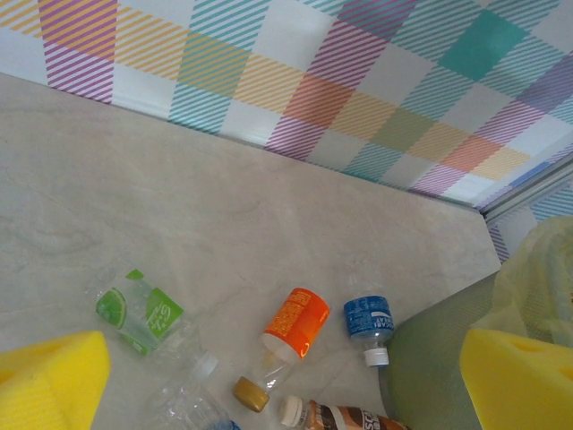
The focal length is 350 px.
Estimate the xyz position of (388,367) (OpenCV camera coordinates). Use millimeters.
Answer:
(152, 215, 497)

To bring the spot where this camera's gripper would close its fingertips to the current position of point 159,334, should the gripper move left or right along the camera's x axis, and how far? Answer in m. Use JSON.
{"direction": "left", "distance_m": 0.125}

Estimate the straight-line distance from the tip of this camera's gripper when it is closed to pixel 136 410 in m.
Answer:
0.354

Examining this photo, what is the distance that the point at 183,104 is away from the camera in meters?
0.563

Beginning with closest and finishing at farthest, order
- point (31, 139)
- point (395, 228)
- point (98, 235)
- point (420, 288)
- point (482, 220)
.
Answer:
point (98, 235) < point (31, 139) < point (420, 288) < point (395, 228) < point (482, 220)

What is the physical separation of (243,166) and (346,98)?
20.4 cm

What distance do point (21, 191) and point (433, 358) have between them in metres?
0.544

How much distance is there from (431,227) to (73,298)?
0.644 m

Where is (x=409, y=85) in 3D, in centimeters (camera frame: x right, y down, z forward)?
(20.3, -20.7, 55.4)

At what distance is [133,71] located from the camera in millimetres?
509

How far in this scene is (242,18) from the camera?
0.453 metres

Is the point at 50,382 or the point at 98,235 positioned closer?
the point at 50,382

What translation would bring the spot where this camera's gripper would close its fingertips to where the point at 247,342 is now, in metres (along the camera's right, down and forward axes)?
(-0.044, 0.127, 0.357)

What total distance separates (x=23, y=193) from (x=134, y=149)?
0.156 m

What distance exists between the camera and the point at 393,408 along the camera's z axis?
0.468 metres

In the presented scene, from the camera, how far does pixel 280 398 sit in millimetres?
429

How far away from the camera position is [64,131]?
1.624 ft

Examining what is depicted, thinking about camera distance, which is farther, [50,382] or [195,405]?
[195,405]

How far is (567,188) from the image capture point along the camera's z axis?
2.414 feet

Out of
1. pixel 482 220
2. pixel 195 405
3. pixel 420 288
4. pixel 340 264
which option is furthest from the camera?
pixel 482 220

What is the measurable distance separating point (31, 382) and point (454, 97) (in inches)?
25.69

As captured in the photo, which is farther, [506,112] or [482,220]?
[482,220]

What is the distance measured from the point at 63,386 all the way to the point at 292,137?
1.946 feet

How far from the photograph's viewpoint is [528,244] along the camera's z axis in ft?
1.165

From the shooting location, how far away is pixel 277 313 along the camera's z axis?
449 millimetres

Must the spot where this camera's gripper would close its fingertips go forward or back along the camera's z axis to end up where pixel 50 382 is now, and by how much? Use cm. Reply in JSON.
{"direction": "back", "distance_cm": 2.2}

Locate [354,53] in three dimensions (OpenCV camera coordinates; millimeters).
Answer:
(106, -234, 503)
